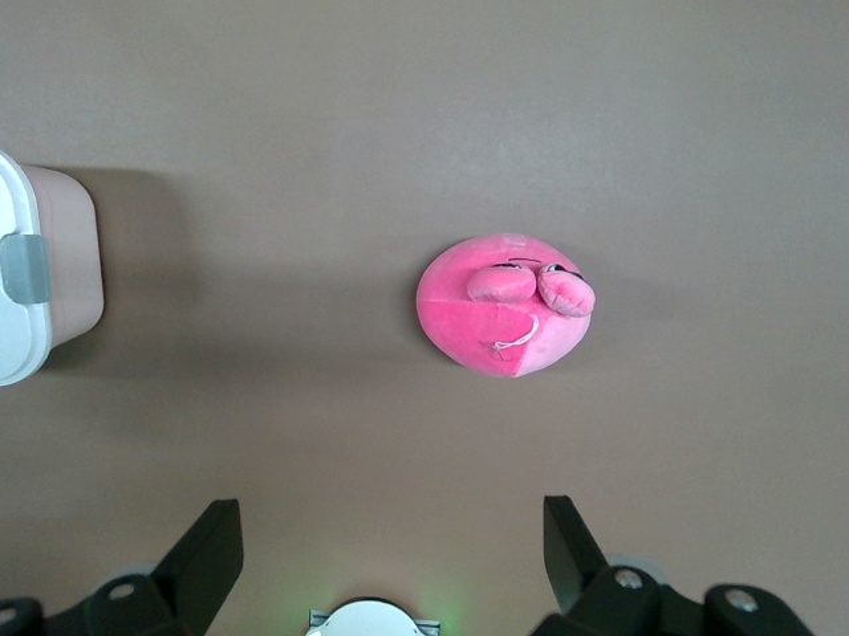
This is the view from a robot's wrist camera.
The toy at x=504, y=304 — how wide is it in reality?
Best guess: 0.162 m.
